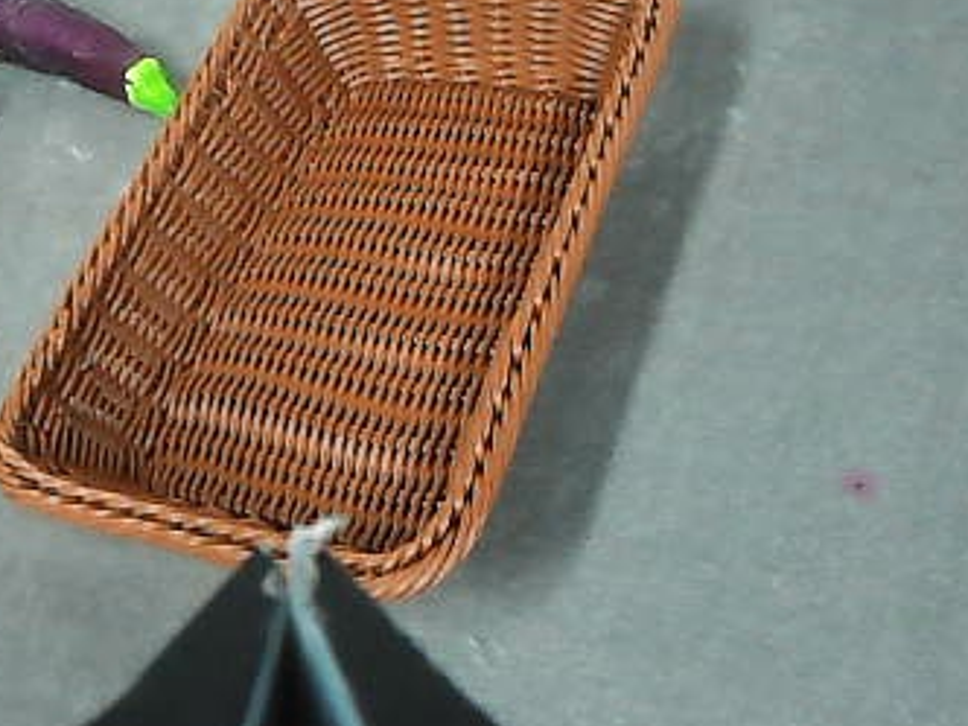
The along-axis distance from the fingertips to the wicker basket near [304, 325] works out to 38cm.
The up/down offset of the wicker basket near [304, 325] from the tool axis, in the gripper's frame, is 12cm down.
